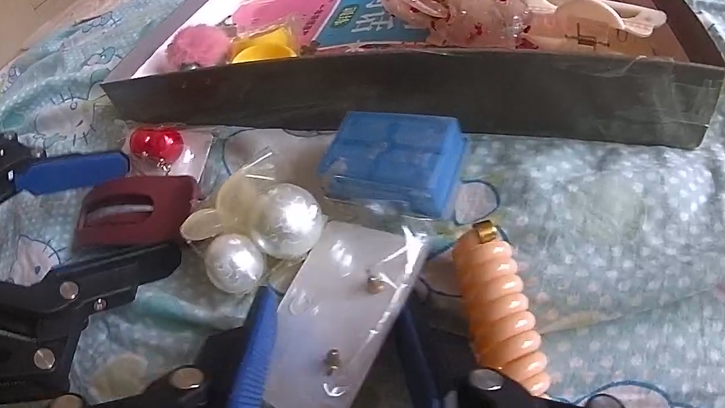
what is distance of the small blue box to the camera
Its depth is about 12.1 centimeters.
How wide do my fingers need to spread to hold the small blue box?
The small blue box: about 4.3 centimeters.
